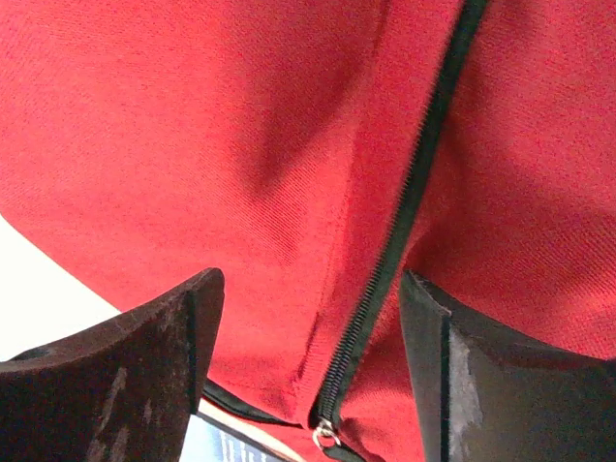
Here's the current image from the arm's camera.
Q1. hey which is further back, pixel x=602, y=94 or pixel x=138, y=243
Reply in plain English.
A1. That's pixel x=138, y=243.

Q2. Estimate the distance that separates pixel x=220, y=220 and pixel x=243, y=39. Reply in plain English.
A2. Looks like 7.6 cm.

Q3. What's nearer the camera in this picture, the red fabric at pixel x=151, y=144 or pixel x=51, y=197? Reply in plain English.
A3. The red fabric at pixel x=151, y=144 is nearer.

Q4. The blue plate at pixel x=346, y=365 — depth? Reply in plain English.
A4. I don't see the blue plate anywhere in the frame.

